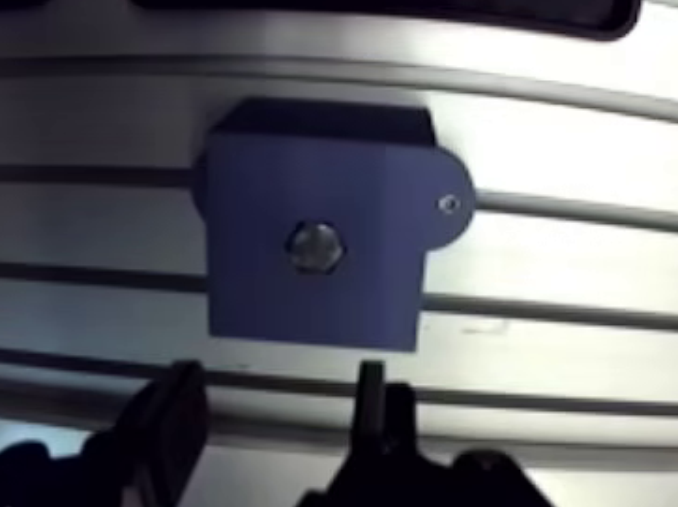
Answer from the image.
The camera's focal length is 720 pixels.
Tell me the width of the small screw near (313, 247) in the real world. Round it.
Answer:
0.02 metres
